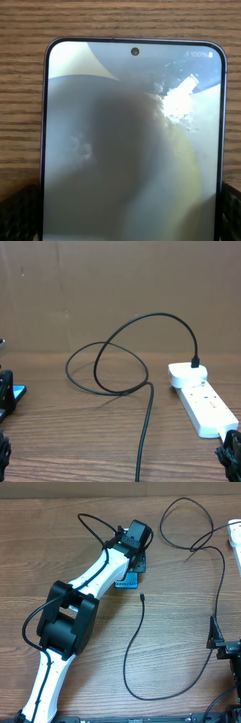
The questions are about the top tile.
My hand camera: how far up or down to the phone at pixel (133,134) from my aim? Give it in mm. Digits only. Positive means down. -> -28
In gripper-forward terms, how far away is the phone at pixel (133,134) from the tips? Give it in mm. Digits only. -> 6
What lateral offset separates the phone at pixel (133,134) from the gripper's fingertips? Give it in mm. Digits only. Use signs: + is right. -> +5
